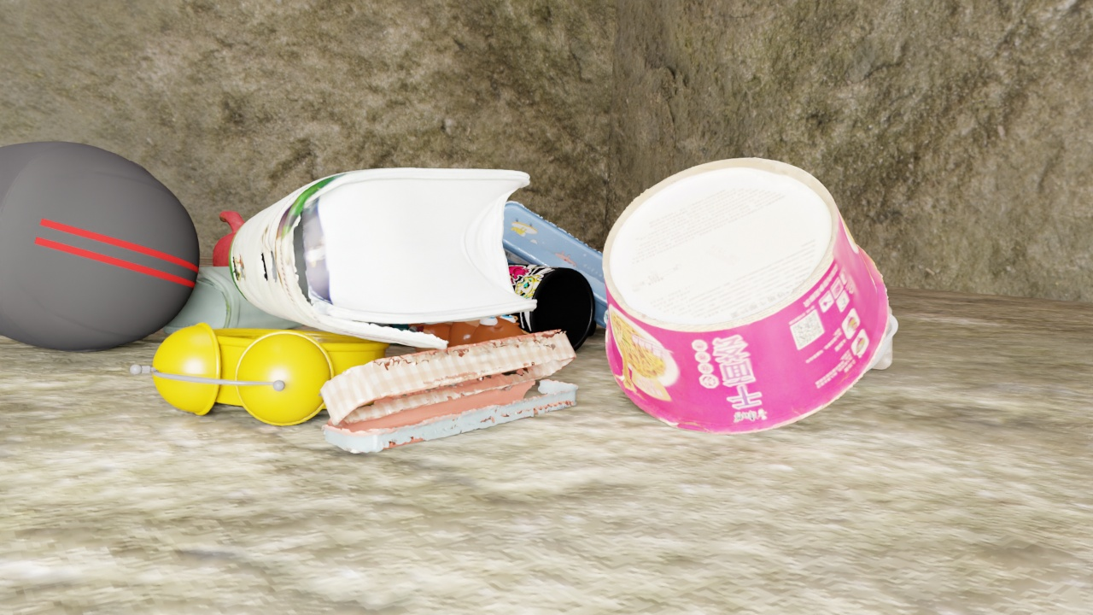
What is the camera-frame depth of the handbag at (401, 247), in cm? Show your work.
Edges: (229, 260), (506, 260)
Real span across the line of sight ≈ 16.7 cm
Span in the image = 506 - 229 = 277 px
Focal length ≈ 780 px
Depth = focal length × real span / span in the image = 780 × 16.7 / 277 = 47.0 cm
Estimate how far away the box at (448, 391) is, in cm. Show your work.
Edges: (327, 410), (576, 355)
Real span across the line of sight ≈ 14.9 cm
Span in the image = √((576 - 327)² + (410 - 355)²) = 255 px
Depth = focal length × real span / span in the image = 780 × 14.9 / 255 = 45.6 cm
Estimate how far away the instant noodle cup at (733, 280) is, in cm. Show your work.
Edges: (607, 325), (898, 325)
Real span across the line of sight ≈ 17.8 cm
Span in the image = 898 - 607 = 291 px
Depth = focal length × real span / span in the image = 780 × 17.8 / 291 = 47.7 cm
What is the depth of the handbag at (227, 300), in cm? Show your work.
Edges: (163, 330), (301, 325)
Real span across the line of sight ≈ 13.8 cm
Span in the image = √((301 - 163)² + (330 - 325)²) = 138 px
Depth = focal length × real span / span in the image = 780 × 13.8 / 138 = 78.0 cm
